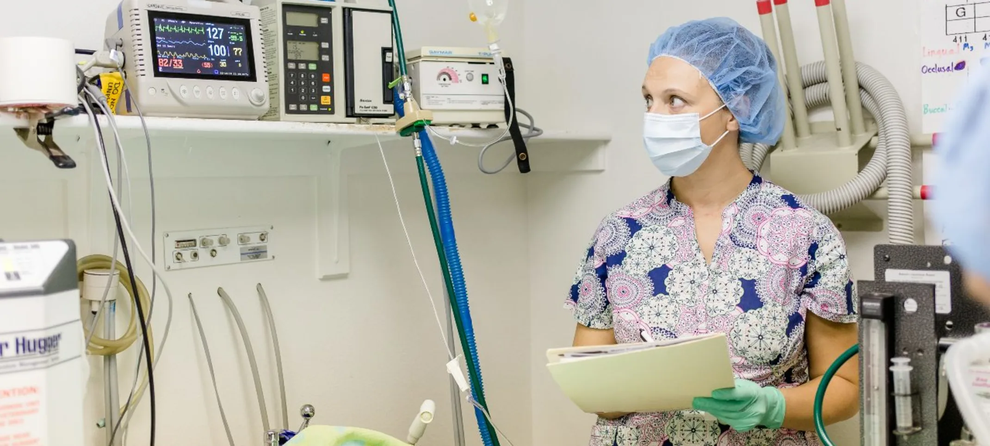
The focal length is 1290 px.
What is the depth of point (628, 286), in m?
2.214
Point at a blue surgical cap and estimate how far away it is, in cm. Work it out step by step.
Location: (732, 72)
Endpoints: (684, 24), (783, 130)
Span in pixels = sqrt((783 - 684)**2 + (130 - 24)**2) = 145 px
Real span ~ 25.0 cm
Depth = focal length * real span / span in pixels = 1290 * 25.0 / 145 = 222.4 cm
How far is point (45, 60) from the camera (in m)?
1.831
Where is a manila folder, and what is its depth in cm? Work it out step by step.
Location: (641, 373)
Endpoints: (554, 379), (731, 367)
Span in pixels = sqrt((731 - 554)**2 + (379 - 367)**2) = 177 px
Real span ~ 25.5 cm
Depth = focal length * real span / span in pixels = 1290 * 25.5 / 177 = 185.8 cm
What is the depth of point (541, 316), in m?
3.026
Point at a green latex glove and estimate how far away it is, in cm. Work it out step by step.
Location: (745, 405)
Endpoints: (693, 403), (783, 408)
Span in pixels = sqrt((783 - 693)**2 + (408 - 403)**2) = 90 px
Real span ~ 13.9 cm
Depth = focal length * real span / span in pixels = 1290 * 13.9 / 90 = 199.2 cm
